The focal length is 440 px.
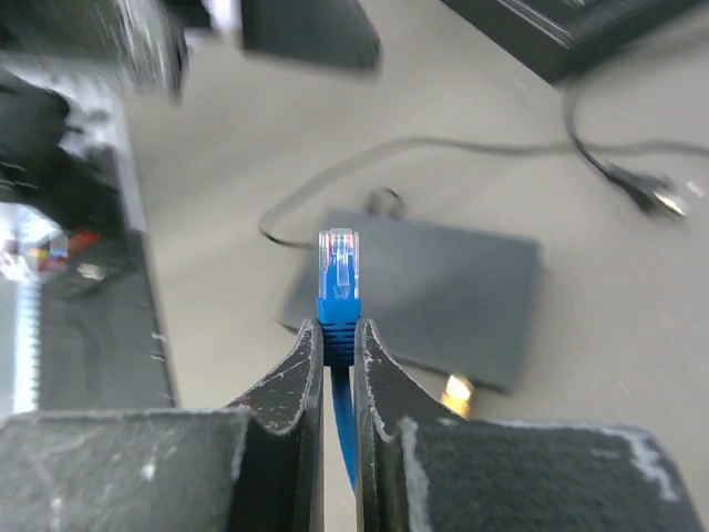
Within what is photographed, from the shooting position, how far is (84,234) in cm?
42.6

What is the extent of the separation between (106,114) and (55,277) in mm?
240

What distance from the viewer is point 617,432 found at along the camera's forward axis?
0.034m

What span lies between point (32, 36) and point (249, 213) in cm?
26.8

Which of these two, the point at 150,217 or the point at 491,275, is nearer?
the point at 491,275

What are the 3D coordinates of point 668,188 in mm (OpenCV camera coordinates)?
(206, -53, 281)

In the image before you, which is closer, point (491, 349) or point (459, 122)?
point (491, 349)

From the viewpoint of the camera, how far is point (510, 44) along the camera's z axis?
0.406 metres

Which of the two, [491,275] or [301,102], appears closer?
[491,275]

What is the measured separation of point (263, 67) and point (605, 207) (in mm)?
401

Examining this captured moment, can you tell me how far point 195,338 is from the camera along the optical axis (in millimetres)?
345

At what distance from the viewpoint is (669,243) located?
286 mm

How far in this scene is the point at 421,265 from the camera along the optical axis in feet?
0.971

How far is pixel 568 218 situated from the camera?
1.029 feet

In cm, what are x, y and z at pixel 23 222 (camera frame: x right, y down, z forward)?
(-36.4, -5.2, 47.2)

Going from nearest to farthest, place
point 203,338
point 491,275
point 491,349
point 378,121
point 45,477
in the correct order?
point 45,477, point 491,349, point 491,275, point 203,338, point 378,121

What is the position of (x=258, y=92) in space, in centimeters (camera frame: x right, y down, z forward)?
(-10.8, -19.9, 48.6)

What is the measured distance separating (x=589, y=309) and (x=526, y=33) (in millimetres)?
251

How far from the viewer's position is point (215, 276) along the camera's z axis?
0.370 metres

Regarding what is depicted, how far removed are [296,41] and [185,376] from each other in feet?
0.848

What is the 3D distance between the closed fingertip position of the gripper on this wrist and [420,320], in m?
0.137

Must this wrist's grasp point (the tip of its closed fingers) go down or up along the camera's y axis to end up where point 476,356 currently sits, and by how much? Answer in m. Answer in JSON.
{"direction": "down", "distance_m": 0.031}

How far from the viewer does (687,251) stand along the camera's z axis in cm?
28.1

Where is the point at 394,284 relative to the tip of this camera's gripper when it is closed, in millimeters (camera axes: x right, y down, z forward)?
(31, -10, 145)

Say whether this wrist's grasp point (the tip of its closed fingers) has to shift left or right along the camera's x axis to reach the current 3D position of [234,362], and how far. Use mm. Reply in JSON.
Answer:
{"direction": "left", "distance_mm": 86}

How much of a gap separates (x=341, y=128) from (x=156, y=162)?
21.0cm

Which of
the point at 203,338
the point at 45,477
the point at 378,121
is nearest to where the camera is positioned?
the point at 45,477
